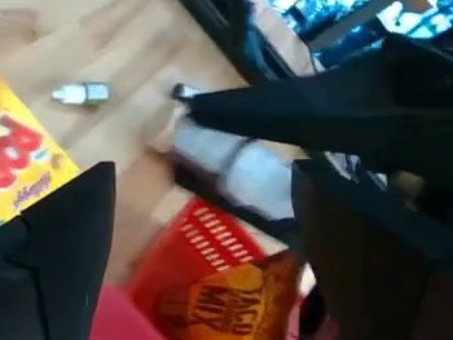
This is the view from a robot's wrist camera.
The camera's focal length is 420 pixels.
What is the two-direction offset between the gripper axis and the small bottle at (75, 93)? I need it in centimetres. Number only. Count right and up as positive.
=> (-9.2, -5.4)
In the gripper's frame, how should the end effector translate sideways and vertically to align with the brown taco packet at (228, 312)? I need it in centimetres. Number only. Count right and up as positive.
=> (+2.7, -17.3)
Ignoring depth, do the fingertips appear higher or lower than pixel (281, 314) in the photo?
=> higher
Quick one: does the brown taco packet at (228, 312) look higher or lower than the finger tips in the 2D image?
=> lower
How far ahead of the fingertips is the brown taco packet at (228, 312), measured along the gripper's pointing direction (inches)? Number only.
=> 4.8
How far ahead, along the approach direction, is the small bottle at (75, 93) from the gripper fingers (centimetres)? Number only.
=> 23.6
